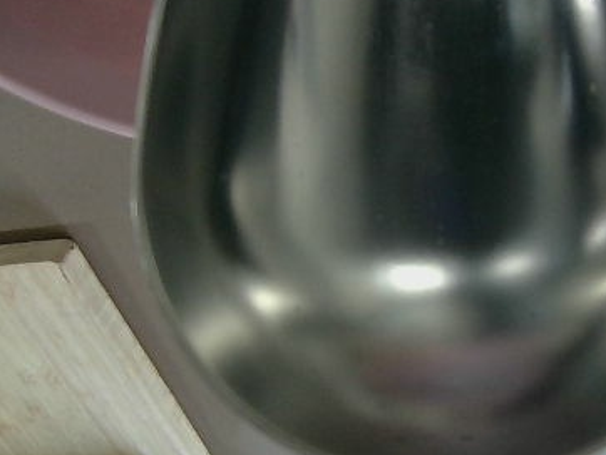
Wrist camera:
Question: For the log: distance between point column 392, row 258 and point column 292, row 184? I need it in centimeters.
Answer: Approx. 2.2 cm.

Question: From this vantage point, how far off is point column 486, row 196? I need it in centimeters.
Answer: Approx. 13.3 cm.

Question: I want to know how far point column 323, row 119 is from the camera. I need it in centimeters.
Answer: Approx. 13.7 cm.

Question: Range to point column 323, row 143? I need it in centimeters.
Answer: Approx. 13.6 cm.

